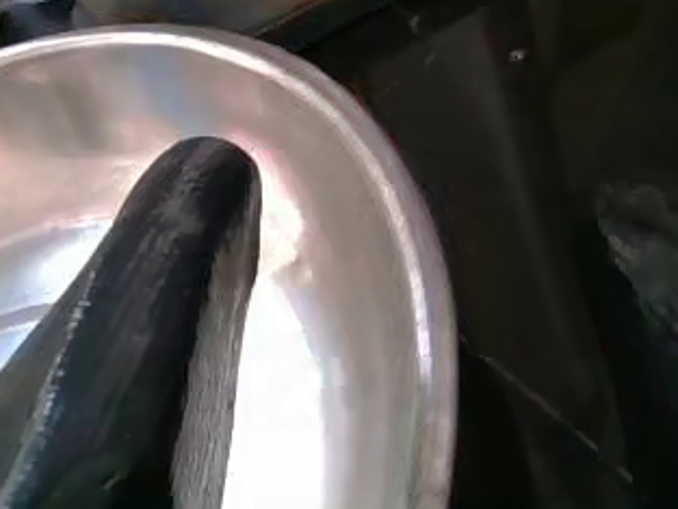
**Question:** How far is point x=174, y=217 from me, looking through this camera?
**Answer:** From the viewpoint of this photo, point x=174, y=217 is 3.1 in away.

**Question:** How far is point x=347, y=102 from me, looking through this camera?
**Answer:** From the viewpoint of this photo, point x=347, y=102 is 5.6 in away.

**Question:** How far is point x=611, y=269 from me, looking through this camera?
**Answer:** From the viewpoint of this photo, point x=611, y=269 is 3.2 in away.

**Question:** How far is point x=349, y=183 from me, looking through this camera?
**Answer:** From the viewpoint of this photo, point x=349, y=183 is 5.4 in away.

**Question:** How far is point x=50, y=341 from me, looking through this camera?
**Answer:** From the viewpoint of this photo, point x=50, y=341 is 2.6 in away.

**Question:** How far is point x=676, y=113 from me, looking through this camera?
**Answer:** From the viewpoint of this photo, point x=676, y=113 is 6.5 in away.

